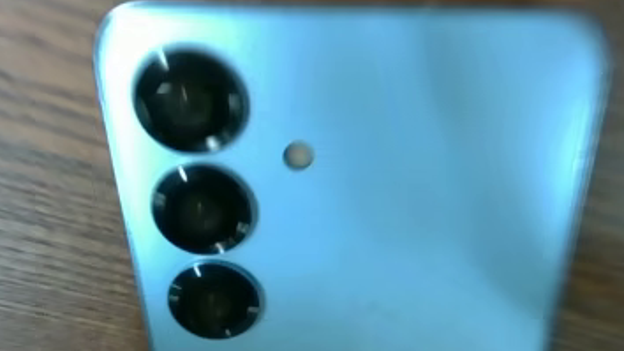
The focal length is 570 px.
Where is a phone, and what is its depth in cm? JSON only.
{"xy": [356, 143], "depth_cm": 8.4}
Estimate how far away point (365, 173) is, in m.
0.09
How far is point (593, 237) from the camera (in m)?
0.10
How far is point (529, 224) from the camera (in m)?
0.09
